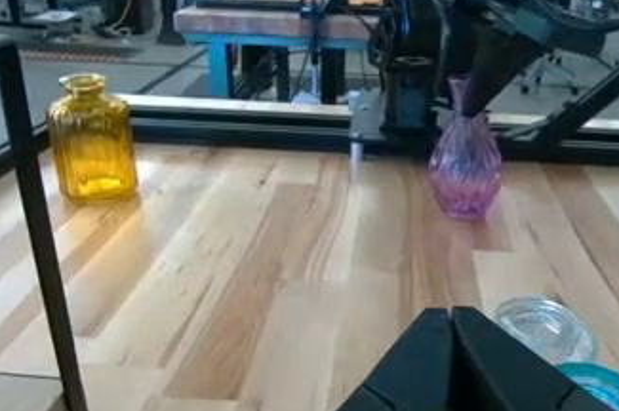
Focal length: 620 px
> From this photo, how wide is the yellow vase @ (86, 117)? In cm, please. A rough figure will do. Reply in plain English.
The true width of the yellow vase @ (86, 117) is 6 cm.
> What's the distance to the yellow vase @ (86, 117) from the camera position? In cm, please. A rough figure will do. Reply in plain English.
The yellow vase @ (86, 117) has a depth from the camera of 49 cm.
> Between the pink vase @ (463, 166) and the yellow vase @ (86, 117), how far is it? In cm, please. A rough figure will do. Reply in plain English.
Taking depth into account, the yellow vase @ (86, 117) and the pink vase @ (463, 166) are 30 cm apart.
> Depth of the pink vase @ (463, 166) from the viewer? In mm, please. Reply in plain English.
The distance from the camera to the pink vase @ (463, 166) is 508 mm.
